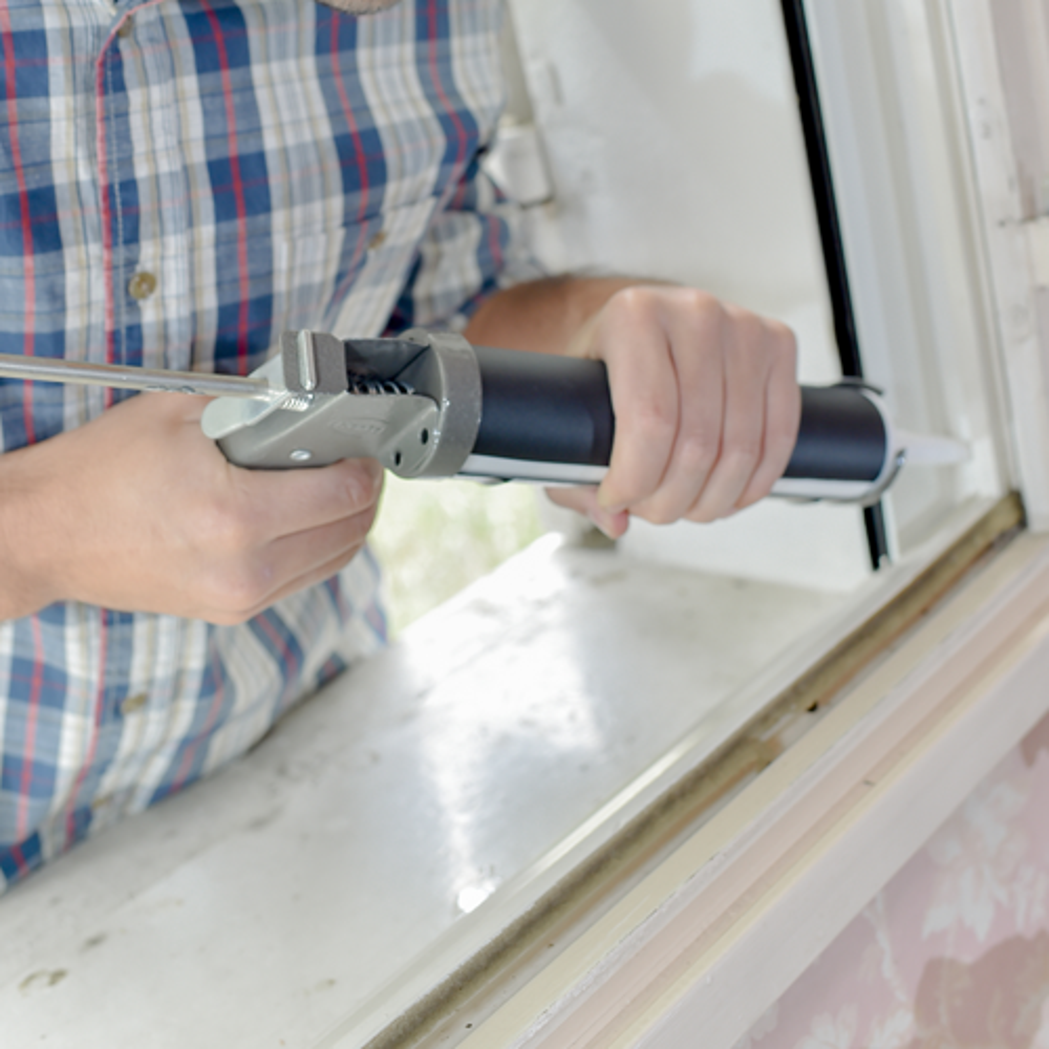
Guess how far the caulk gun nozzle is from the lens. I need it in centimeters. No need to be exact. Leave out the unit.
98
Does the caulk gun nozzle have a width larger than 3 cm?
no
